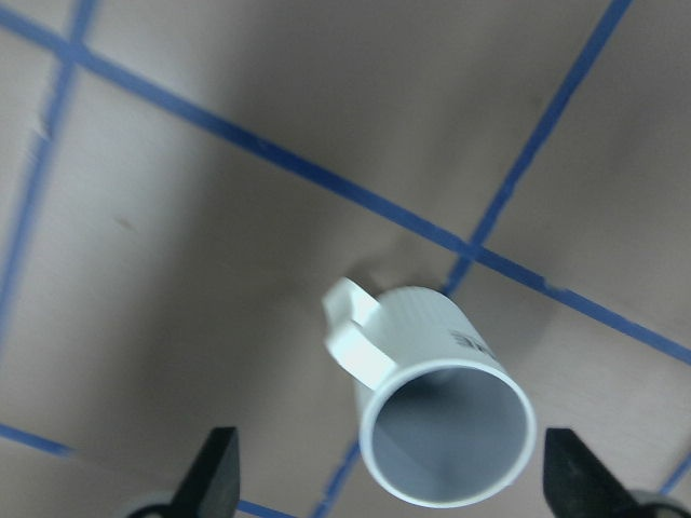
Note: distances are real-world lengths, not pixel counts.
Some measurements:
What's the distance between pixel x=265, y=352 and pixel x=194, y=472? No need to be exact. 22 cm
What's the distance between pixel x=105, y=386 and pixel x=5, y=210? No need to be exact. 13 cm
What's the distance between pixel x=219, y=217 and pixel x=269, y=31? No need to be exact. 11 cm
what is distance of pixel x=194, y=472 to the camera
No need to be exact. 12 cm
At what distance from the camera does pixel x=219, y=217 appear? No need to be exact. 30 cm
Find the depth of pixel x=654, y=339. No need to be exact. 35 cm
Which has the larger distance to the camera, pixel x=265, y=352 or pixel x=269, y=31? Pixel x=265, y=352
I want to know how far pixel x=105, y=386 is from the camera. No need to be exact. 33 cm
